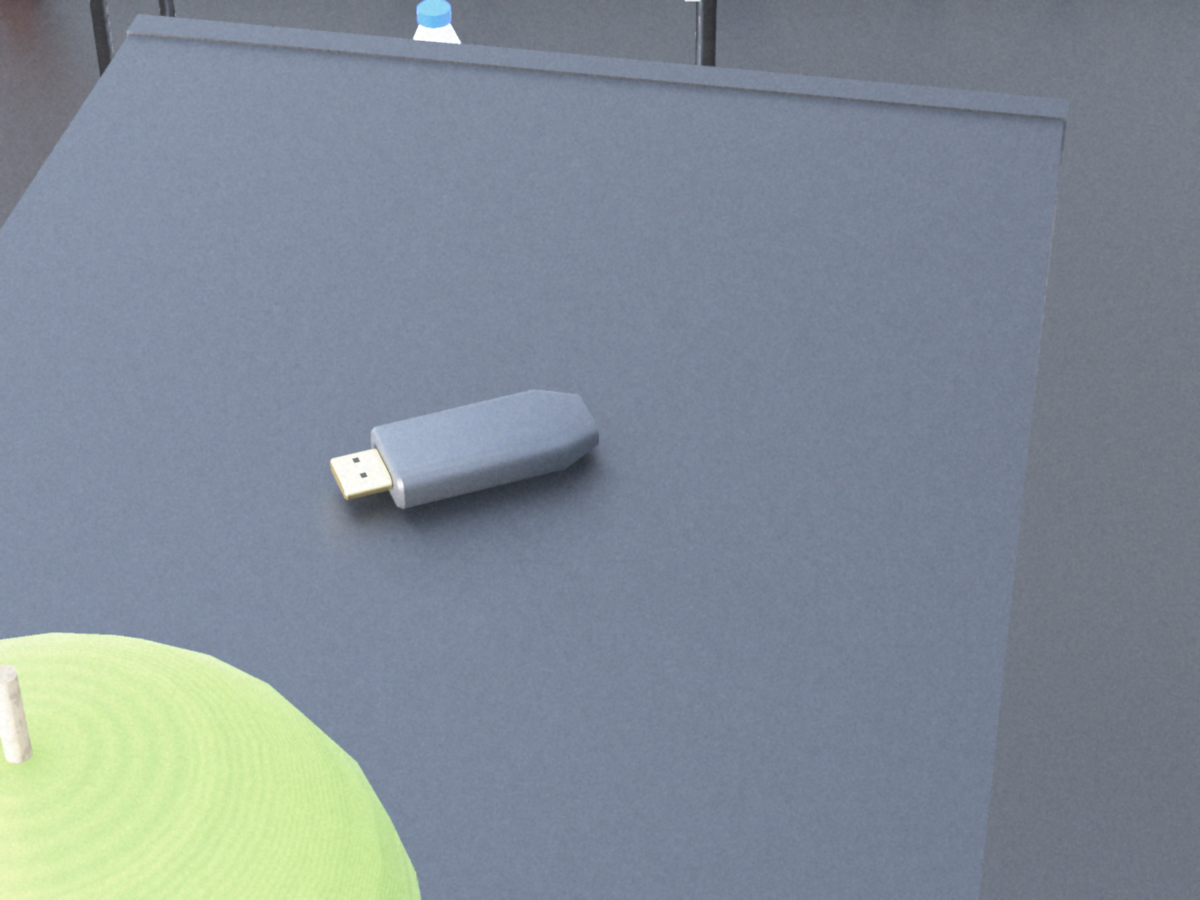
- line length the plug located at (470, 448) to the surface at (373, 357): 35 millimeters
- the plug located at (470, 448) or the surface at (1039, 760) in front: the plug located at (470, 448)
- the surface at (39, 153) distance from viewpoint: 2963 millimeters
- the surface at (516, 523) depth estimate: 375 millimeters
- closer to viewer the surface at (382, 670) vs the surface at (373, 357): the surface at (382, 670)
